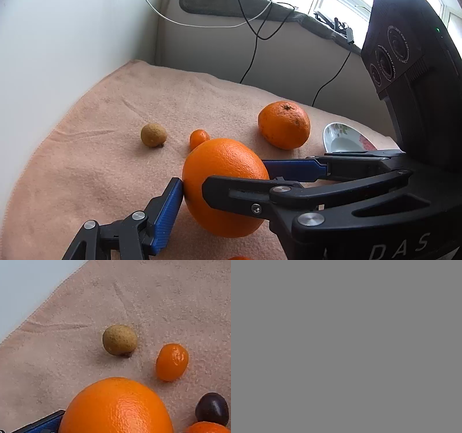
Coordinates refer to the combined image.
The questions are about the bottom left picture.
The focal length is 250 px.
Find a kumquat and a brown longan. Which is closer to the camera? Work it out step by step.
Kumquat: pixel (172, 361), depth ≈ 17.5 cm
Brown longan: pixel (120, 339), depth ≈ 20.5 cm
Compare the depths: 17.5 < 20.5
Answer: kumquat
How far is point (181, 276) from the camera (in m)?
0.241
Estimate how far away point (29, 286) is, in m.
0.282
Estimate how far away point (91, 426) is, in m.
0.111
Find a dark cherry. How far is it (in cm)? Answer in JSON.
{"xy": [211, 408], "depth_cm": 14.7}
